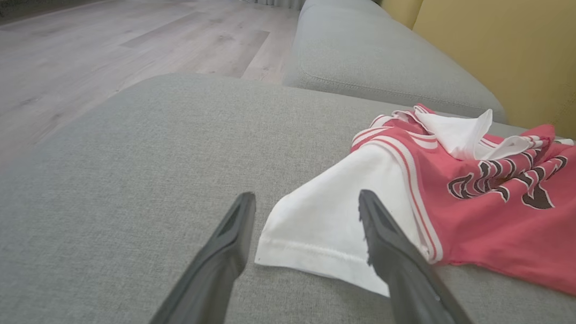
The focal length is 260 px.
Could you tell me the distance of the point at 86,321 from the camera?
0.463 ft

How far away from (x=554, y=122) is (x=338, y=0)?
143.3 cm

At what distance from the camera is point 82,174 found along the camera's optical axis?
0.226 metres

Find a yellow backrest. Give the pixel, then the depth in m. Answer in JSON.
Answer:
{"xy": [524, 41], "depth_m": 0.640}

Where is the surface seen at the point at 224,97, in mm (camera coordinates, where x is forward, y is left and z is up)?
(364, 86, 87)

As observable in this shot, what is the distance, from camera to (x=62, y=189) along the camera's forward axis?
212 millimetres

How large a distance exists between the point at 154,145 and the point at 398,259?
255 millimetres

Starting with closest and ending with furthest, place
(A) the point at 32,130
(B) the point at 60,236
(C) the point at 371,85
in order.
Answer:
(B) the point at 60,236 → (C) the point at 371,85 → (A) the point at 32,130

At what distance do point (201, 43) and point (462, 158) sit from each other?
1822mm

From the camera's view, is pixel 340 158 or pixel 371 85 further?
pixel 371 85

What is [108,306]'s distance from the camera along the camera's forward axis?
5.81 inches

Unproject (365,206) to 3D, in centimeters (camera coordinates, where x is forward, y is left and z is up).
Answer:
(9.3, -2.8, -1.6)

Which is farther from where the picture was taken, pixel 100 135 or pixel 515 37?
pixel 515 37

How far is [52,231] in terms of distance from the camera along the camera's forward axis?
182 millimetres

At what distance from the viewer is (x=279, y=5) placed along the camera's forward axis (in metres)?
3.405

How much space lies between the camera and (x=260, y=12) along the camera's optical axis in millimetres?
2927

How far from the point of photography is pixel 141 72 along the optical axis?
129.5 cm

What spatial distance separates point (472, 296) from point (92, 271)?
0.819 ft
